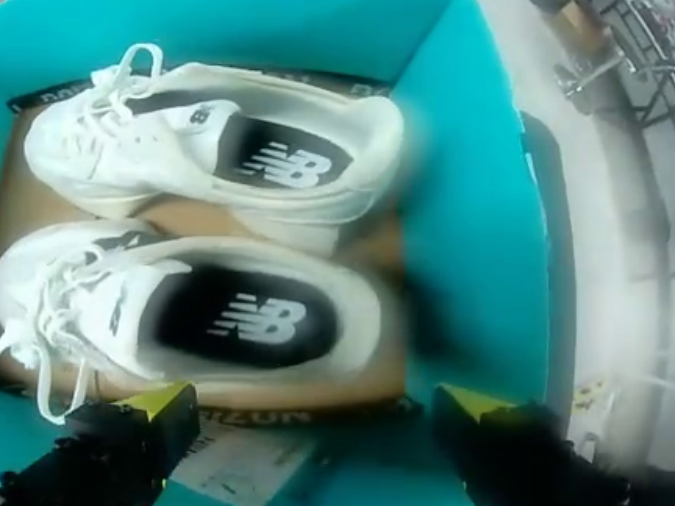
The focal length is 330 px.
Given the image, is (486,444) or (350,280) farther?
(350,280)

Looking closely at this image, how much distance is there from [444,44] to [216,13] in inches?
6.05

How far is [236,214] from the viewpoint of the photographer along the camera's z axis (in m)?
0.230

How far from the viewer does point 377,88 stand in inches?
10.50

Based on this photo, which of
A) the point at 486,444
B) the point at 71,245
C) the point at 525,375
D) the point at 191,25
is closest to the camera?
the point at 486,444

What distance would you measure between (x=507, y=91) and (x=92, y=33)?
274 mm

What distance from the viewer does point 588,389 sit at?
48.01 inches

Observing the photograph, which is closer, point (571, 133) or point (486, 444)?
point (486, 444)

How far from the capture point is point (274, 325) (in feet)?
0.648

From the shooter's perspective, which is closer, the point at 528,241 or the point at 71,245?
the point at 528,241

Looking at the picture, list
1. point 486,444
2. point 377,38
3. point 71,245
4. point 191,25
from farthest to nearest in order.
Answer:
1. point 377,38
2. point 191,25
3. point 71,245
4. point 486,444

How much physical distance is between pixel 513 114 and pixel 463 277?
0.093 metres

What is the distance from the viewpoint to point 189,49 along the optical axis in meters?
0.200

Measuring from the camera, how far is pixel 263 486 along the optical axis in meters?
0.119

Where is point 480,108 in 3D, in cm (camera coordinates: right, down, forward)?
(7.8, -7.9, 15.6)

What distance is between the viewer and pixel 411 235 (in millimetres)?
244

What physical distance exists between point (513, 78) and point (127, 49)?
1767 millimetres

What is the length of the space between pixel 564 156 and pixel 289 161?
1759 mm

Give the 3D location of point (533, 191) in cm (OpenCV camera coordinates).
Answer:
(8.6, -2.8, 12.5)

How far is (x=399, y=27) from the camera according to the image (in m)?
0.193

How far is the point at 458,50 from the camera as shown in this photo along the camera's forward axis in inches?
6.59

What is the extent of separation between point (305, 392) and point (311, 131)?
0.618 feet

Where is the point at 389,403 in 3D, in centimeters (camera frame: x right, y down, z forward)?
(4.3, 11.8, 24.0)
